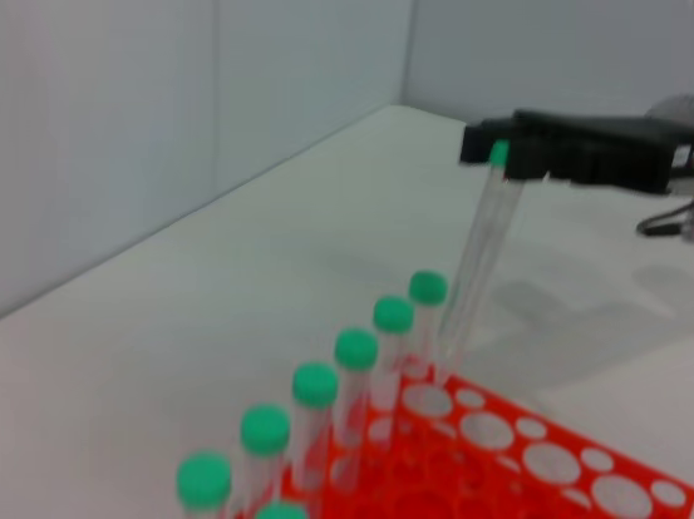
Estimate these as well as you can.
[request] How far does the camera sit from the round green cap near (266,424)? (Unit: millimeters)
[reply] 321 millimeters
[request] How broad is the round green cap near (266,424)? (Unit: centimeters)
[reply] 2.0 centimeters
